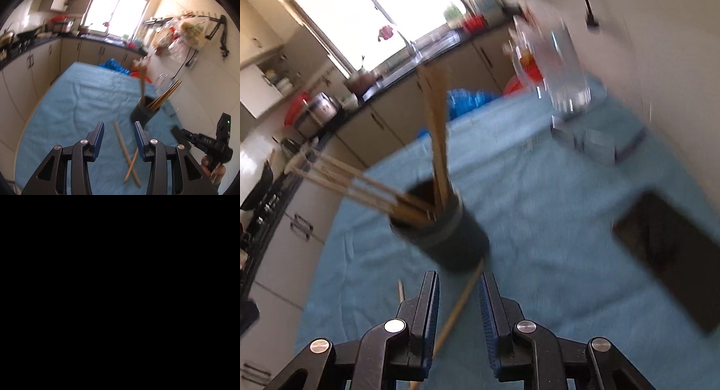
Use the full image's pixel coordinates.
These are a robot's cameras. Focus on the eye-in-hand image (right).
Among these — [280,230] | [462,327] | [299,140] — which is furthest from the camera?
[299,140]

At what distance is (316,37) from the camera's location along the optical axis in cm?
138.2

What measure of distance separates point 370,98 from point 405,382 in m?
1.533

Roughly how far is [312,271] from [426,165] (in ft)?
3.096

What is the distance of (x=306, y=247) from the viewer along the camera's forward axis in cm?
98.6

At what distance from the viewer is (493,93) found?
1.409 metres

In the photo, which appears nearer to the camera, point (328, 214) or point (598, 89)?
point (598, 89)

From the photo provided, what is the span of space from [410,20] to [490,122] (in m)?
1.671

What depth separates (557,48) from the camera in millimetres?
348

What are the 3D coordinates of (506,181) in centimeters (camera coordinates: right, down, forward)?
(3.9, -2.0, 37.0)

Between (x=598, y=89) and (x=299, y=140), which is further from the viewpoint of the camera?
(x=299, y=140)

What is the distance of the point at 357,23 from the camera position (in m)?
1.457

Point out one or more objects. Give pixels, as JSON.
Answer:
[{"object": "black phone", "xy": [679, 258]}, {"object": "glass mug", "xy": [562, 81]}]

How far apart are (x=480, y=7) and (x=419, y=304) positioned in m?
1.841

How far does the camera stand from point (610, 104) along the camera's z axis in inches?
14.77

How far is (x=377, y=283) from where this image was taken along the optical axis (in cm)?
34.7

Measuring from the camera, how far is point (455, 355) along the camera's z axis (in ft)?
0.730

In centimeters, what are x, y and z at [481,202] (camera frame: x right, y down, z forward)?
(0.2, 1.0, 36.6)
